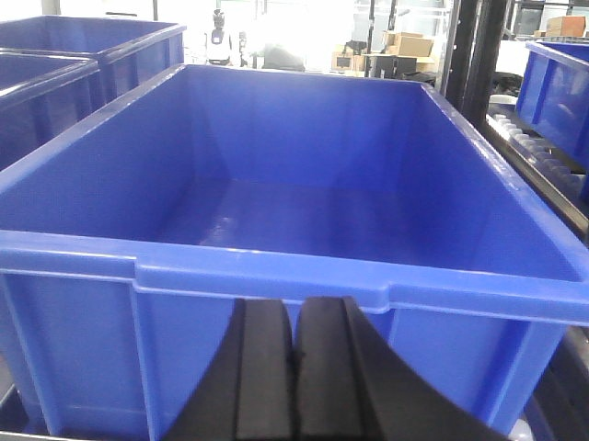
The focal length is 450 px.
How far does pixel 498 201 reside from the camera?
345 mm

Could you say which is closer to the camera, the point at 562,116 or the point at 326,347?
the point at 326,347

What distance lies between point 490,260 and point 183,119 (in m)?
0.440

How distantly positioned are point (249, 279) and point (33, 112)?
41.4cm

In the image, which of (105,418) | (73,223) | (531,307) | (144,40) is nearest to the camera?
(531,307)

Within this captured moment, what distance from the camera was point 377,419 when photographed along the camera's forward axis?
67 millimetres

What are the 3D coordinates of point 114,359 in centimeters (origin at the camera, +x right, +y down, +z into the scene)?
(-10.7, 9.3, 27.5)

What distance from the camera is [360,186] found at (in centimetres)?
69.9

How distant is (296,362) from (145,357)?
0.207 metres

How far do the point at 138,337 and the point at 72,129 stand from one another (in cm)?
20.2

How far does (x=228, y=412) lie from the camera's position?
2.82 inches

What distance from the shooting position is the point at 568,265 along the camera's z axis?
0.822 ft

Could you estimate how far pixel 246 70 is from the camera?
63.9cm

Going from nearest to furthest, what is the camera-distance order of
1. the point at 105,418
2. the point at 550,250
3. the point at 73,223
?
the point at 550,250 → the point at 105,418 → the point at 73,223

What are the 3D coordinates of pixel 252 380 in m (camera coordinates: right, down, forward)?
(-0.007, 0.031, 0.079)

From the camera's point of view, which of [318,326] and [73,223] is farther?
[73,223]

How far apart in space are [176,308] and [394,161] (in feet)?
1.629

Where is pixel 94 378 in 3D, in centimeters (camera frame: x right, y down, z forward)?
(-12.3, 10.8, 28.4)

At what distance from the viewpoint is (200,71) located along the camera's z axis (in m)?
0.636

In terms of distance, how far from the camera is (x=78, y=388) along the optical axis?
0.947 ft

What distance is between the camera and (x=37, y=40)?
999 mm

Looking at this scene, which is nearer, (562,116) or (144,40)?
(144,40)

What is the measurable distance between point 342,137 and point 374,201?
106 mm
